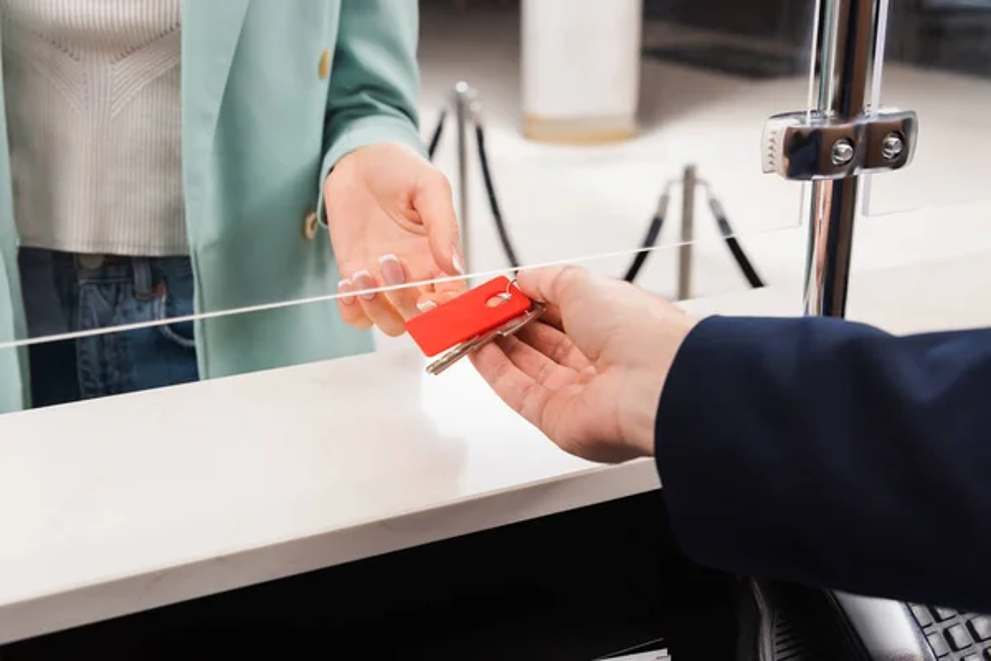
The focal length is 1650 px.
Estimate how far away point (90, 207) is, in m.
0.94
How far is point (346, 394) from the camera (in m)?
0.91
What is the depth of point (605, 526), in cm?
88.0
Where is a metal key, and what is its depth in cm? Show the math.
Pixel: (484, 339)
Edge pixels: (426, 370), (544, 308)
Span in the image = √((544 - 426)² + (370 - 308)²) = 133 px
Real span ≈ 6.8 cm
Depth = focal length × real span / span in the image = 1650 × 6.8 / 133 = 84.4 cm
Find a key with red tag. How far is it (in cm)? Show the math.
Pixel: (473, 321)
Edge pixels: (418, 344), (529, 298)
Span in the image = √((529 - 418)² + (344 - 298)²) = 120 px
Real span ≈ 6.2 cm
Depth = focal length × real span / span in the image = 1650 × 6.2 / 120 = 85.2 cm
